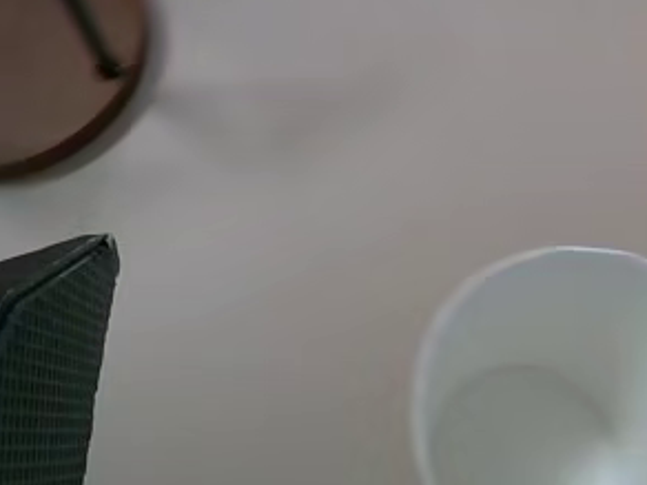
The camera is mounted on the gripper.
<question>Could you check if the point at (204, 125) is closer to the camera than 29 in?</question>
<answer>Yes</answer>
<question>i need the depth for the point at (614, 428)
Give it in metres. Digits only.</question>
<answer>0.249</answer>
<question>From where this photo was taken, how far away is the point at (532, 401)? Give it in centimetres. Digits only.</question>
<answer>26.0</answer>
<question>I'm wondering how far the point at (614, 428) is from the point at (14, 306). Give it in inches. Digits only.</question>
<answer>8.2</answer>
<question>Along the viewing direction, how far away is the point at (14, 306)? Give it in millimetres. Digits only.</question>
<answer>77</answer>
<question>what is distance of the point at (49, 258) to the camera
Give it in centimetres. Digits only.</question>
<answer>9.1</answer>
